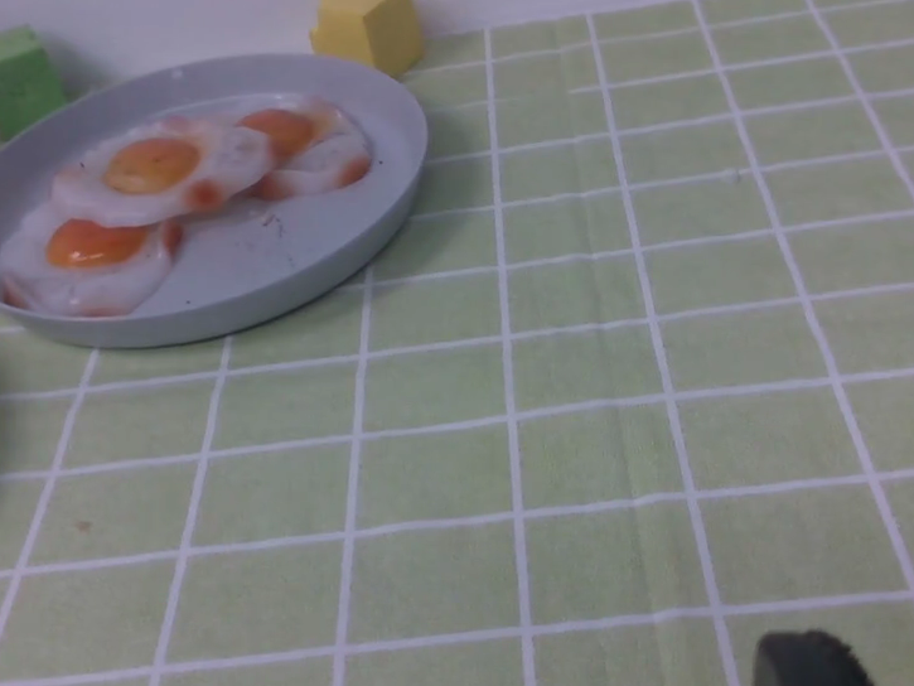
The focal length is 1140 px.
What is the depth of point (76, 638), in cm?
31.0
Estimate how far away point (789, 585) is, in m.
0.29
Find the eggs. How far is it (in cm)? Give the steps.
Pixel: (151, 168)
Opposite edges: (52, 192), (269, 148)
Size in pixels = √((269 - 52)² + (192 - 148)²) = 221 px
True size ≈ 8.6 cm
Depth = focal length · true size / size in pixels = 1140 · 8.6 / 221 = 44.4 cm
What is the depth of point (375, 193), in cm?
44.9
